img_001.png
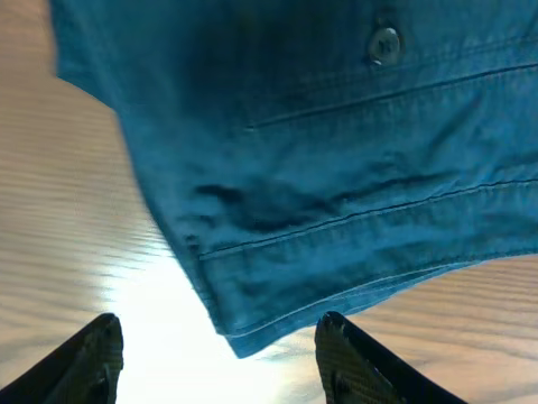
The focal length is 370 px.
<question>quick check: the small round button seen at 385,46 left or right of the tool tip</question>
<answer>Right.</answer>
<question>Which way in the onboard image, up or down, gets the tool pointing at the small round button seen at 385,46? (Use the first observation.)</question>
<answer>Up.</answer>
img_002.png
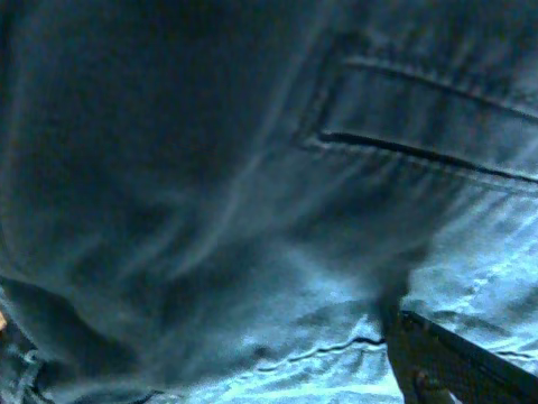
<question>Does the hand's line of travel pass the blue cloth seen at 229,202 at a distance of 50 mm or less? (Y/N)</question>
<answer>Y.</answer>
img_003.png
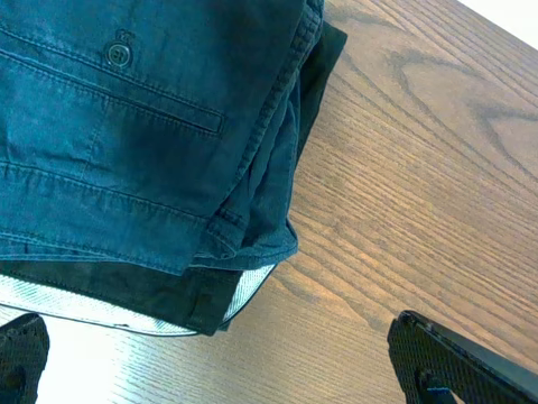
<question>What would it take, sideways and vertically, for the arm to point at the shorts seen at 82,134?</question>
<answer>79 mm left, 16 mm up.</answer>
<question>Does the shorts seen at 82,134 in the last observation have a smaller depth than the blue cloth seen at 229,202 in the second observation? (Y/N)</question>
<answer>N.</answer>
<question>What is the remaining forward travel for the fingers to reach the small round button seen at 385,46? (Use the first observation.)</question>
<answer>126 mm.</answer>
